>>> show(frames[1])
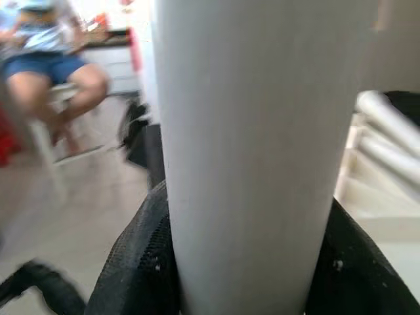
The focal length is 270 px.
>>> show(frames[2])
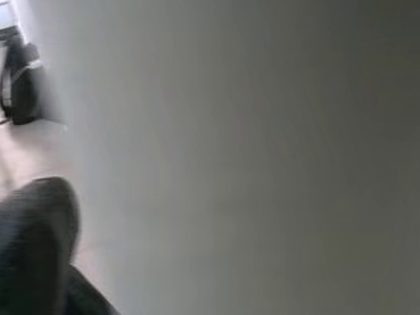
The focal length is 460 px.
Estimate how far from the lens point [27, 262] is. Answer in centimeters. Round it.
approx. 7 centimetres
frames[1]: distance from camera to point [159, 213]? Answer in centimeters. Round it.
approx. 7 centimetres
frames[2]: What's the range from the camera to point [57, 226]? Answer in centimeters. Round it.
approx. 8 centimetres
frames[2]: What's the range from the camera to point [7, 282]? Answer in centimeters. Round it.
approx. 7 centimetres
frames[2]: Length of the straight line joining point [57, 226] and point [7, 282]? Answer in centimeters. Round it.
approx. 2 centimetres
